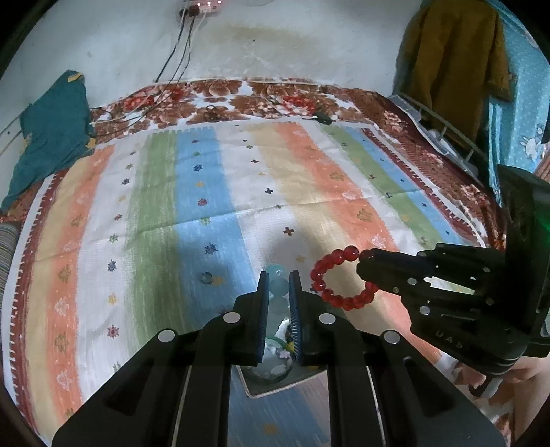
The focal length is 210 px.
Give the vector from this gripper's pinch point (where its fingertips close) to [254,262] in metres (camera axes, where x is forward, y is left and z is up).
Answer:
(0.205, 0.039, -0.023)

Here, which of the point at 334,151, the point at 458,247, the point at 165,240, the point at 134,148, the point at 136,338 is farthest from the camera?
the point at 334,151

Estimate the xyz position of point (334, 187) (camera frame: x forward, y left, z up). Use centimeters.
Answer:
(49.1, -13.4, 9.5)

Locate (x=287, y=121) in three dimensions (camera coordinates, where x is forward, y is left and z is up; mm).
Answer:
(690, -32, 374)

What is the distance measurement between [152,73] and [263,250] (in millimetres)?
896

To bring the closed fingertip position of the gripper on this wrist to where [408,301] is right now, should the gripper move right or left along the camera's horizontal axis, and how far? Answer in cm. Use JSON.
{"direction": "right", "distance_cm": 8.5}

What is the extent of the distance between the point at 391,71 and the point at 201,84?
108.4 centimetres

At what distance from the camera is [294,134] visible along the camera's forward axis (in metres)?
0.636

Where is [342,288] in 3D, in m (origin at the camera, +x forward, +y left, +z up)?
(0.328, -0.105, -0.102)

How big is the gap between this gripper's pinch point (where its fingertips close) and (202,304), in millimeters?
199

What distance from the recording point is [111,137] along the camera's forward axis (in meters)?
0.510

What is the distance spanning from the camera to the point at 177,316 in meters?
0.256

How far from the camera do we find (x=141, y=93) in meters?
0.622

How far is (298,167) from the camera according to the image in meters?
0.520

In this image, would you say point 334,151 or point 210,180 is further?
point 334,151

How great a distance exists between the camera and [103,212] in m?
0.335

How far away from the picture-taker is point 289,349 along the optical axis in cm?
25.3

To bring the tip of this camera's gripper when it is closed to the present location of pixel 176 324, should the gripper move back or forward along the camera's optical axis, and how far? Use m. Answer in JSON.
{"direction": "forward", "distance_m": 0.118}

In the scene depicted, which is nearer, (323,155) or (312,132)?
(323,155)

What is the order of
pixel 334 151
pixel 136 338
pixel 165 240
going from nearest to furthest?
pixel 136 338
pixel 165 240
pixel 334 151

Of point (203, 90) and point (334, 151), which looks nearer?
point (334, 151)

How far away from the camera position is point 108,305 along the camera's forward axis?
0.233 meters

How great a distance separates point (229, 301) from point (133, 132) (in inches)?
25.26

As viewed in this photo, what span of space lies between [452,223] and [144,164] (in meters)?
0.902

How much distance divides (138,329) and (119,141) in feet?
1.947

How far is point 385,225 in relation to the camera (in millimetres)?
442

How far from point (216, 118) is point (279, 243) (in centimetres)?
53.4
